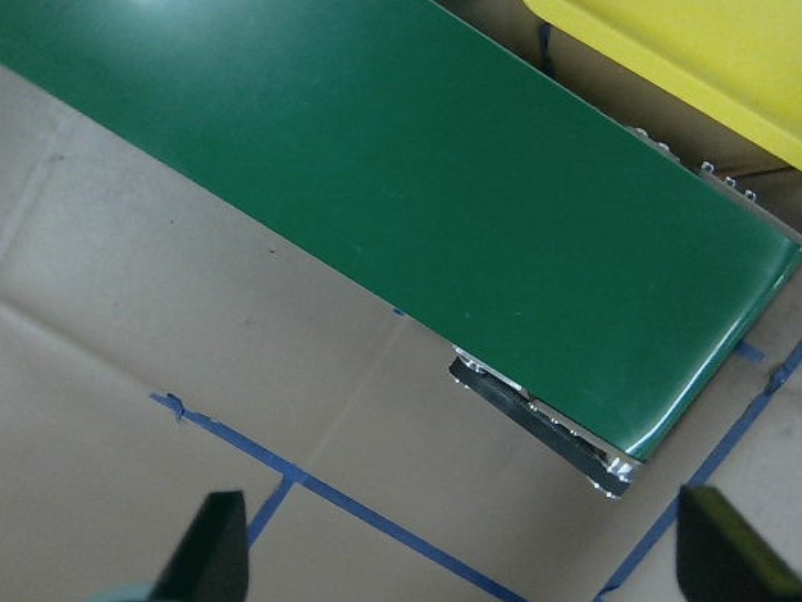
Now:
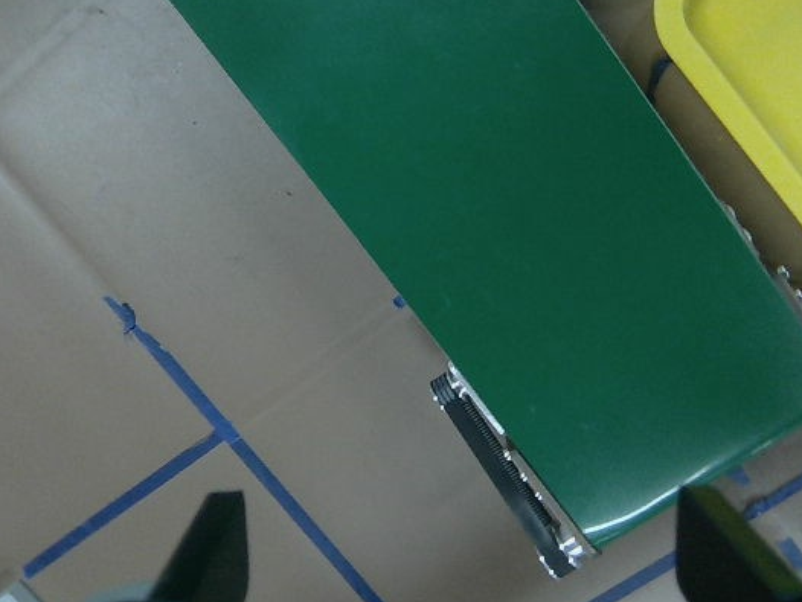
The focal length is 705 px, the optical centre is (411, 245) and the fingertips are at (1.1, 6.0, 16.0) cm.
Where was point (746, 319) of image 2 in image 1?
[689, 218]
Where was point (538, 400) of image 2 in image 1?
[541, 350]
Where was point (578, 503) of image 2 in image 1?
[610, 427]
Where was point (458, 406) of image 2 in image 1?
[479, 380]
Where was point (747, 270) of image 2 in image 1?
[672, 177]
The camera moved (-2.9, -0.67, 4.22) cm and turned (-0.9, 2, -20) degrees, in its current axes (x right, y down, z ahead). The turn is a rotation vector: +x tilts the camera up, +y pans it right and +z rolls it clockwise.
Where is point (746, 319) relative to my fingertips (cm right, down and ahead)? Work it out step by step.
Match in image 1: (689, 218)
Lens distortion: small
With the camera's turn undone = (689, 218) rotated by (0.9, -2, 20) degrees = (656, 299)
Parallax in x = 656 − 746 = -90 px
Pixels from centre = 656 − 411 = 245 px
Depth = (focal length × move right − pixels from centre × move ahead) / parallax = (705 × (-2.9) − 245 × 4.22) / (-90) = (-2044.5 − 1033.9) / (-90) = -3078.4 / (-90) = 34.2 cm
Right of the camera = (x − centre x) × depth / focal length = (746 − 411) × 34.2 / 705 = 16.3 cm
Down from the camera = (y − centre y) × depth / focal length = (319 − 245) × 34.2 / 705 = 3.6 cm
Offset = (right, down, depth) − fingertips = (16.3, 3.6, 34.2) − (1.1, 6.0, 16.0) = (15.2, -2.4, 18.2) cm
Is that point where the fingertips would close? no
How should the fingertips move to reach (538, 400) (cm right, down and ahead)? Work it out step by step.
Match in image 1: (541, 350)
Lens distortion: small
With the camera's turn undone = (541, 350) rotated by (0.9, -2, 20) degrees = (474, 372)
Parallax in x = 474 − 538 = -64 px
Pixels from centre = 474 − 411 = 63 px
Depth = (focal length × move right − pixels from centre × move ahead) / parallax = (705 × (-2.9) − 63 × 4.22) / (-64) = (-2044.5 − 265.86) / (-64) = -2310.36 / (-64) = 36.1 cm
Right of the camera = (x − centre x) × depth / focal length = (538 − 411) × 36.1 / 705 = 6.5 cm
Down from the camera = (y − centre y) × depth / focal length = (400 − 245) × 36.1 / 705 = 7.9 cm
Offset = (right, down, depth) − fingertips = (6.5, 7.9, 36.1) − (1.1, 6.0, 16.0) = (5.4, 1.9, 20.1) cm
Is that point where the fingertips would close? no
